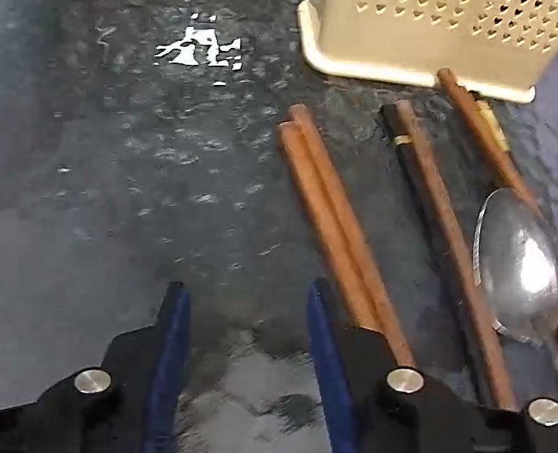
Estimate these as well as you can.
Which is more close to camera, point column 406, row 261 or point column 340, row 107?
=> point column 406, row 261
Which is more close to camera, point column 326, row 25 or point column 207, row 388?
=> point column 207, row 388
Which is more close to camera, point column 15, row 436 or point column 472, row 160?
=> point column 15, row 436
